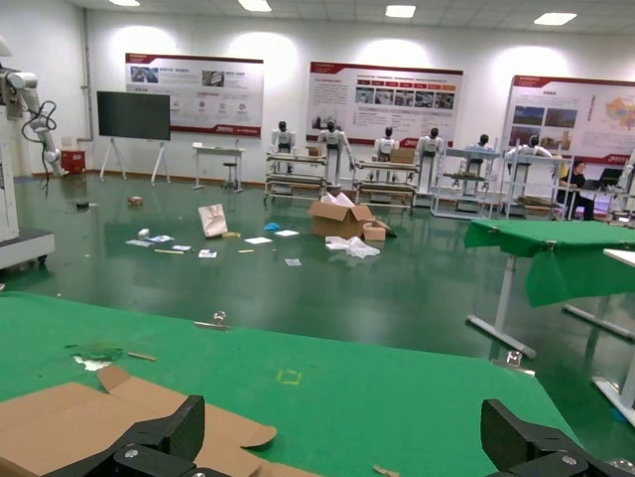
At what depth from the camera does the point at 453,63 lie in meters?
6.543

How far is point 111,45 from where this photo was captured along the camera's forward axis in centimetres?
720.3

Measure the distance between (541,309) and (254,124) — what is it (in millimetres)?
5911

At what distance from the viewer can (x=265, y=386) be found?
63.2 cm

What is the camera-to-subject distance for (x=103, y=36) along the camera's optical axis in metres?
7.177

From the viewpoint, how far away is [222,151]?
7.523 m

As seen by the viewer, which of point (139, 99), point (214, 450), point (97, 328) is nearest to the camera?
point (214, 450)

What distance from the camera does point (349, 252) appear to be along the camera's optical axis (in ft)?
13.349

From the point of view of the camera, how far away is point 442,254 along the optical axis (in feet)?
13.675

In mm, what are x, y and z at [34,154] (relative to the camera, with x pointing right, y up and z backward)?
(-5085, 1543, -6848)

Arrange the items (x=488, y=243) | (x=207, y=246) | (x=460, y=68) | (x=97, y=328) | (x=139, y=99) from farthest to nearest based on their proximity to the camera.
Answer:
(x=139, y=99), (x=460, y=68), (x=207, y=246), (x=488, y=243), (x=97, y=328)

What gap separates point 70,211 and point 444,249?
4690 millimetres

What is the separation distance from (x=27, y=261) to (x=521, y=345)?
3.797 metres

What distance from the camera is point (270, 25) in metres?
6.803

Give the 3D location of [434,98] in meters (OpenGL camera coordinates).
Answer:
(1.983, 2.463, -6.708)

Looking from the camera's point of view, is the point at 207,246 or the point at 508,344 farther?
the point at 207,246

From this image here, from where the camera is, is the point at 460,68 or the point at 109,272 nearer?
the point at 109,272

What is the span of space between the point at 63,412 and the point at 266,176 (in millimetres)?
6800

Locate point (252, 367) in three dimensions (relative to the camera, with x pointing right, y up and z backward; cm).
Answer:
(-11.7, -22.0, -67.9)

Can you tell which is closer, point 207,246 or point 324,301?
point 324,301

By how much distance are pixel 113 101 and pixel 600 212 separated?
879.5 cm

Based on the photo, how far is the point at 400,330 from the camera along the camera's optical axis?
2.562 metres

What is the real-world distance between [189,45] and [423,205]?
5.118m
